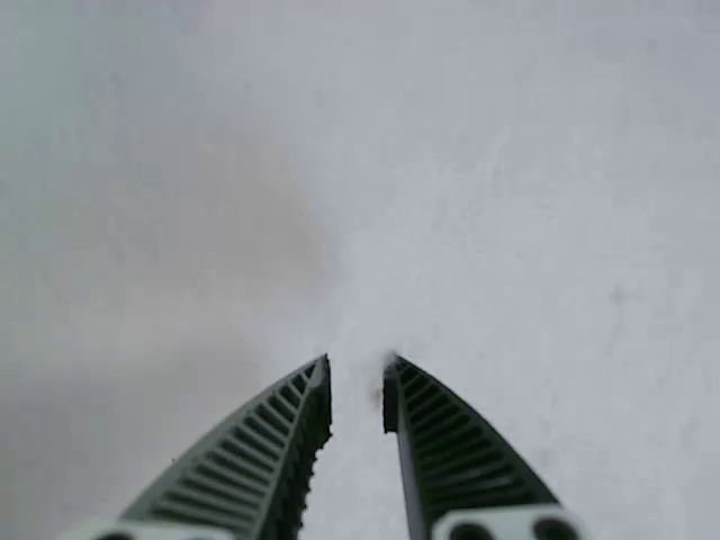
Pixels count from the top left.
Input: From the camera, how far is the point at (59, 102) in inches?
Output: 6.3
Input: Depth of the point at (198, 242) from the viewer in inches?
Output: 6.4
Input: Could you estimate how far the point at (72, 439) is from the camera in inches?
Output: 6.0
